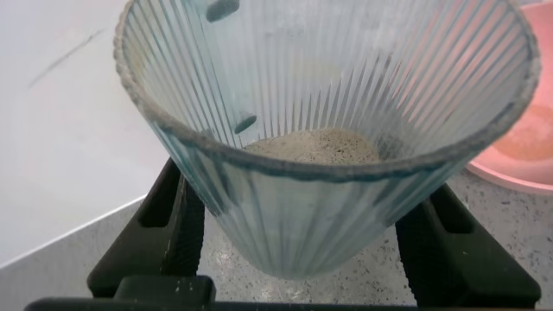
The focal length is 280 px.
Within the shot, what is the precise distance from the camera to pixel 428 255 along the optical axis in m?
0.080

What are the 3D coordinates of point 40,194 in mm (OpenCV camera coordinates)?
(-347, 61, 415)

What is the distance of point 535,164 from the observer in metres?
0.220

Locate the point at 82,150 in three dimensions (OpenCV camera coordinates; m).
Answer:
(-0.240, -0.005, 0.352)

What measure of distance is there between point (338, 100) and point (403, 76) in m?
0.037

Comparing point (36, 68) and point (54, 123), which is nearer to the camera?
point (36, 68)

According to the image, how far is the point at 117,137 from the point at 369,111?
318 millimetres

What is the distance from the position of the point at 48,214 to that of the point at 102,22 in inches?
15.43

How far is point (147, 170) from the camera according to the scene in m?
0.404

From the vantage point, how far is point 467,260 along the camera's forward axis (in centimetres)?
6.9

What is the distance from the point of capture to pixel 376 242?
261mm

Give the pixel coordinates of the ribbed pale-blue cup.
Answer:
(328, 137)

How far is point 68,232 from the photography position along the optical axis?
52.3cm

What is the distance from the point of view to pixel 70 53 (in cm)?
24.7

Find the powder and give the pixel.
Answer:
(315, 148)

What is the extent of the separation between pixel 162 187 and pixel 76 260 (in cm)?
52.1

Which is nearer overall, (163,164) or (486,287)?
(486,287)

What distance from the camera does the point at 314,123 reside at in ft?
0.509

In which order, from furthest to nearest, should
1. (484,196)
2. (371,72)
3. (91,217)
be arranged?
(91,217) > (484,196) > (371,72)
